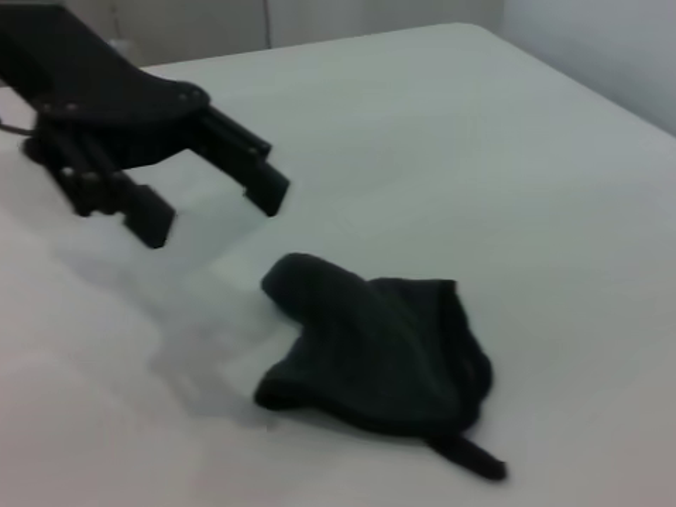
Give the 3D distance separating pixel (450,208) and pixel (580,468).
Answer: Just about 230 millimetres.
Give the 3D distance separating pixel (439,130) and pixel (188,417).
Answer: Just about 347 millimetres.
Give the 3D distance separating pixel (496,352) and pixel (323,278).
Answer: Just about 96 millimetres.
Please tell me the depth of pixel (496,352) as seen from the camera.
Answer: It's about 439 millimetres away.
